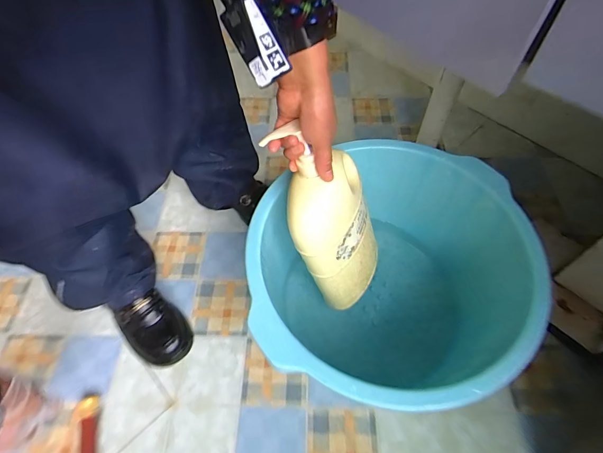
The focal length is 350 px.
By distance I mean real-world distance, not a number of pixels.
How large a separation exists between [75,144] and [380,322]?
499mm

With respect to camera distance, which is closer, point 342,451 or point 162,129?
point 162,129

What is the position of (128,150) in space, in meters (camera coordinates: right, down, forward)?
(-0.219, -0.096, 0.443)

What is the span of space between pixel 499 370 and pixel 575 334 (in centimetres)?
30.2

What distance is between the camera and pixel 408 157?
0.536 m

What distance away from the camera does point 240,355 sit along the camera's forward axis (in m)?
0.587

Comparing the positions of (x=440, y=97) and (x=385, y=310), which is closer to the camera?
(x=385, y=310)

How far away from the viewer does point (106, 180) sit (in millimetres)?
422

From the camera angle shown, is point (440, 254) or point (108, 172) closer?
point (108, 172)

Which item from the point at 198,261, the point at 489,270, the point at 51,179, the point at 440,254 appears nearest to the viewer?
the point at 51,179

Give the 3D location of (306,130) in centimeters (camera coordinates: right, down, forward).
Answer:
(0.5, -10.1, 36.9)

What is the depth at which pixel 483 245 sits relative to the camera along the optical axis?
0.505 m

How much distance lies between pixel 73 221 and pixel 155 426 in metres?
0.341

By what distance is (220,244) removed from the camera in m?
0.704

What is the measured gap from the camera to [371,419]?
0.531 m

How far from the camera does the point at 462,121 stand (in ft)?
2.796

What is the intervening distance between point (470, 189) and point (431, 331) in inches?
9.24

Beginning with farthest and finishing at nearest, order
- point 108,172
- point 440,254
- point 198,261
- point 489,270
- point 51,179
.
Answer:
point 198,261, point 440,254, point 489,270, point 108,172, point 51,179

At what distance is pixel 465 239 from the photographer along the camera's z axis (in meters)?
0.541

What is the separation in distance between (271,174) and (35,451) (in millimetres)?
632

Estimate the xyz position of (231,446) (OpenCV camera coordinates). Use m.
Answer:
(-0.103, 0.326, 0.519)

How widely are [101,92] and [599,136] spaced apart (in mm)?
777

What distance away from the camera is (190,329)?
2.011 feet
